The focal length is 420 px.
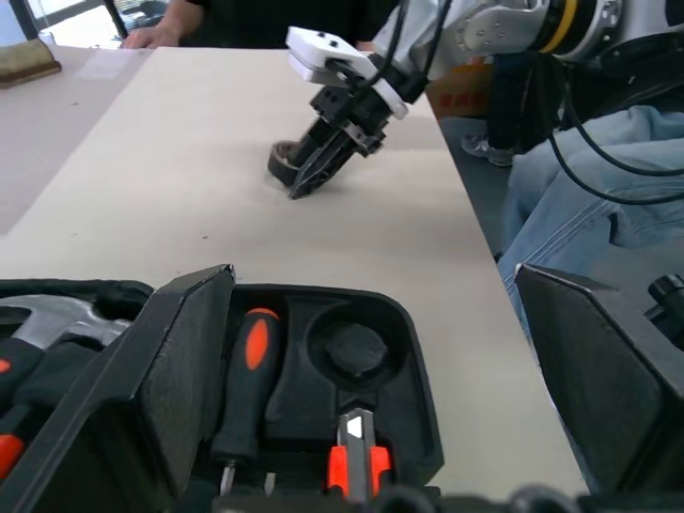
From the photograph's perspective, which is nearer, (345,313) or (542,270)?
(542,270)

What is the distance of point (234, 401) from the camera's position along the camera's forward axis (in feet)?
0.700

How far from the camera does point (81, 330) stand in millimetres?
241

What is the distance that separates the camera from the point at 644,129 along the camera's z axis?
84.1 cm

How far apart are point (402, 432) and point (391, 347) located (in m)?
0.054

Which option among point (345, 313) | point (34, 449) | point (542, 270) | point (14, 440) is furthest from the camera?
point (345, 313)

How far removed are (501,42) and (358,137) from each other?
0.442 feet

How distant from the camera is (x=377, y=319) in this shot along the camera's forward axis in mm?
262

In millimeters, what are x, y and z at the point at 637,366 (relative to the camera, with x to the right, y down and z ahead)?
(45, 17, 64)

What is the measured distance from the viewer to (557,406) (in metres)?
0.084

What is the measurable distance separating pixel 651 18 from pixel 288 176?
30.1 centimetres

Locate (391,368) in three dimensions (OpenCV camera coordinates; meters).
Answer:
(0.028, 0.064, 0.239)

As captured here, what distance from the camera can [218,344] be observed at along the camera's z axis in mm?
93

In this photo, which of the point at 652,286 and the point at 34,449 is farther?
the point at 652,286

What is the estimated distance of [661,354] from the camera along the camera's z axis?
2.50 inches

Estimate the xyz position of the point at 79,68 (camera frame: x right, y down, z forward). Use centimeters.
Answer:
(-36.9, -26.3, 58.6)

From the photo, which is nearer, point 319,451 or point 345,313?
point 319,451

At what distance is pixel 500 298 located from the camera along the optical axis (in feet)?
0.997

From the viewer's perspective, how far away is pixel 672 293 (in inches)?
19.18

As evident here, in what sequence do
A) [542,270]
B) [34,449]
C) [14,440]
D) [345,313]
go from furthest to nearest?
[345,313]
[14,440]
[542,270]
[34,449]

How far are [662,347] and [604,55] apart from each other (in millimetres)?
358

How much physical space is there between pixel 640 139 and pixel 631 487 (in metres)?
0.990

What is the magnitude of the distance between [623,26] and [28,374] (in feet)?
1.494
